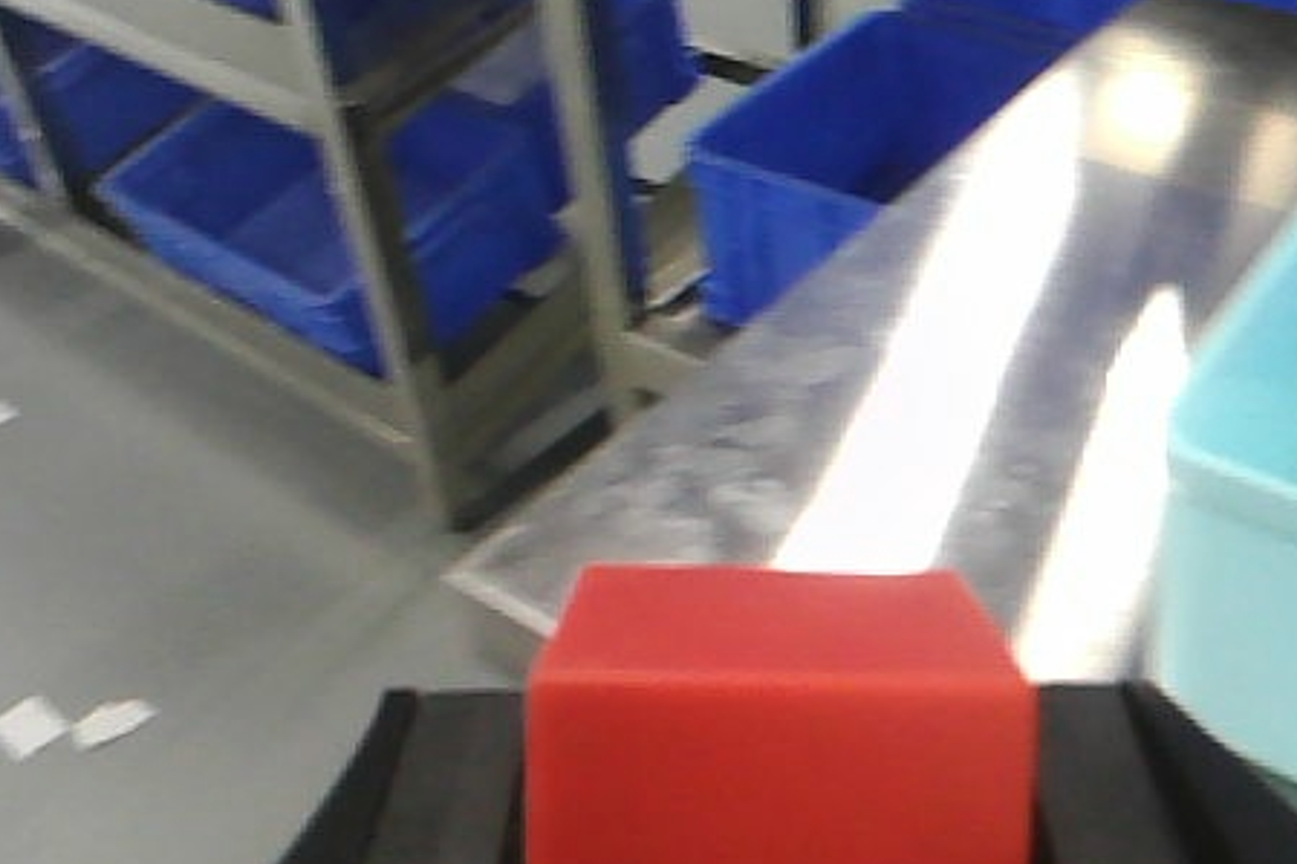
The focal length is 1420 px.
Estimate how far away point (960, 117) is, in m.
1.335
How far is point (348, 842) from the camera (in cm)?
9.1
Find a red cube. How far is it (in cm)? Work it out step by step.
Pixel: (784, 761)
Endpoints: (527, 850), (1029, 850)
Size in pixels = 1029 - 527 = 502 px
True size ≈ 3.3 cm
Depth = focal length × true size / size in pixels = 1420 × 3.3 / 502 = 9.3 cm
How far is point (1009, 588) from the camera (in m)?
0.431
